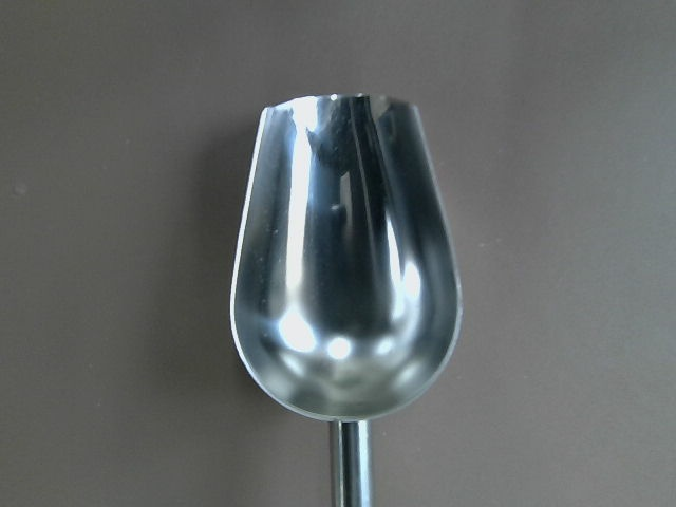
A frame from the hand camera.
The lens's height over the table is 10.7 inches.
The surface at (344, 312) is 2.1 inches above the table.
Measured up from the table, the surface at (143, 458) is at 0.0 inches.
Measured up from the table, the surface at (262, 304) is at 1.7 inches.
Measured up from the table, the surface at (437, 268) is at 1.4 inches.
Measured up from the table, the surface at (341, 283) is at 2.1 inches.
